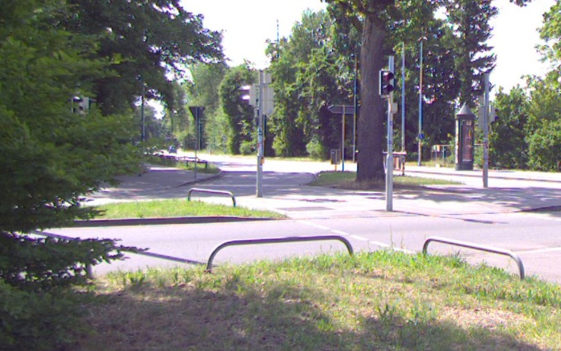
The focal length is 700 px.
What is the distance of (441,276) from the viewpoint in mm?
7236

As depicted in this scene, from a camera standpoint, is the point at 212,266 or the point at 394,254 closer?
the point at 212,266

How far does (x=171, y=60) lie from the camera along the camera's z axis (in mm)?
35810

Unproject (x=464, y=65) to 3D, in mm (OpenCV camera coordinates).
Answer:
(18240, -10451, 67880)

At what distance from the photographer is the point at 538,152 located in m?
53.7

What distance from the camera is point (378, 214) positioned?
14.6 m

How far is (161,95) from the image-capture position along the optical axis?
70472 mm

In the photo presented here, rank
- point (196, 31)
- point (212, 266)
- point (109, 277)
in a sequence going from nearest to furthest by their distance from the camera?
point (109, 277) < point (212, 266) < point (196, 31)

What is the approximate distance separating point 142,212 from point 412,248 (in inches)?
218

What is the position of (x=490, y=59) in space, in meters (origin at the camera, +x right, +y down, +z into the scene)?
(20.92, -11.08, 67.64)

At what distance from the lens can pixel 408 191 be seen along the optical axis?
64.8 ft

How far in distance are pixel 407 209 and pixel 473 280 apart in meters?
8.49

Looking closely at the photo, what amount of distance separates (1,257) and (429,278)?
172 inches

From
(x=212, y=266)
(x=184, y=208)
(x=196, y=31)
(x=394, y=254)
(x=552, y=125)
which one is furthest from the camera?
(x=552, y=125)

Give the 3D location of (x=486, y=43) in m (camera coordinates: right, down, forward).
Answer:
(20.69, -12.65, 68.09)

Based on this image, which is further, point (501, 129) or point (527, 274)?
point (501, 129)

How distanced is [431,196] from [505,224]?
581cm

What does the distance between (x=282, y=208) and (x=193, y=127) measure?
20070 millimetres

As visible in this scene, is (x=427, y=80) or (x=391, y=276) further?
(x=427, y=80)

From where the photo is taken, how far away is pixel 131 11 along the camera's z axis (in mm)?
31331

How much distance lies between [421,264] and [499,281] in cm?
108

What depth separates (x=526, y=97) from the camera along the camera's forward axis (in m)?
56.1

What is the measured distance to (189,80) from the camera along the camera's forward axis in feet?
118
